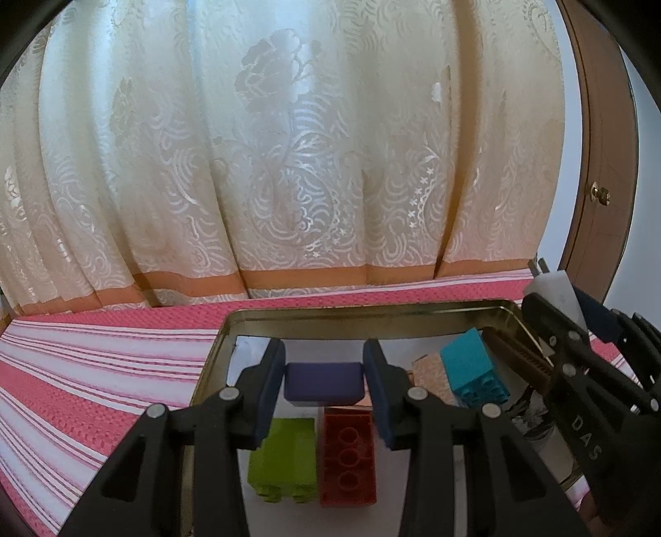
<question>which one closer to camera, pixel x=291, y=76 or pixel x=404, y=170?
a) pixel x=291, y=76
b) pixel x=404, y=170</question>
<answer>a) pixel x=291, y=76</answer>
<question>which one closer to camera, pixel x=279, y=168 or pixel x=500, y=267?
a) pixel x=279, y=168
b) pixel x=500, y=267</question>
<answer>a) pixel x=279, y=168</answer>
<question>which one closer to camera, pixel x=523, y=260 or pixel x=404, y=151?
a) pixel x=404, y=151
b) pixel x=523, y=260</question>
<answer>a) pixel x=404, y=151</answer>
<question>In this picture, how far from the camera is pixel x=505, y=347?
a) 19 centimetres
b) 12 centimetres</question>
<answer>a) 19 centimetres</answer>
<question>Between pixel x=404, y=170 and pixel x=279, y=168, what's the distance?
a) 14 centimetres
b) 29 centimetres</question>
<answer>a) 14 centimetres</answer>
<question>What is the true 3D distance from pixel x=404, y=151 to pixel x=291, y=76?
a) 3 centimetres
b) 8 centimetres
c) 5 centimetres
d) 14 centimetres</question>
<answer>d) 14 centimetres</answer>
